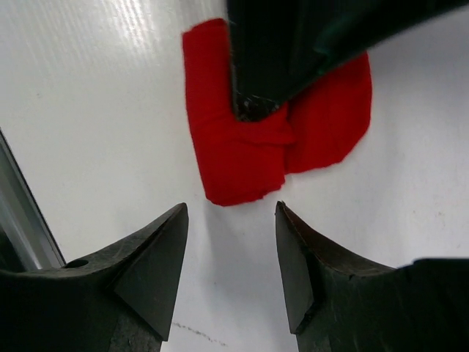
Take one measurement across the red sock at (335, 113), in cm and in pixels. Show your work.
True size ≈ 4.1 cm
Opposite edges: (289, 110), (370, 116)
Size in the image = sqrt((370 - 289)^2 + (116 - 110)^2) = 81 px
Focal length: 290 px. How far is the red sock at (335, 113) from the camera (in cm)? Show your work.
Distance from the camera = focal length * true size / size in the image = 290 * 4.1 / 81 = 14.7 cm
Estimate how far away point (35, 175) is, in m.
0.175
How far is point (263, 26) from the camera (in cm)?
10.0
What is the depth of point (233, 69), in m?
0.118
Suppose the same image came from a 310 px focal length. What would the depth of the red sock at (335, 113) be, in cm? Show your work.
Distance from the camera = focal length * true size / size in the image = 310 * 4.1 / 81 = 15.7 cm
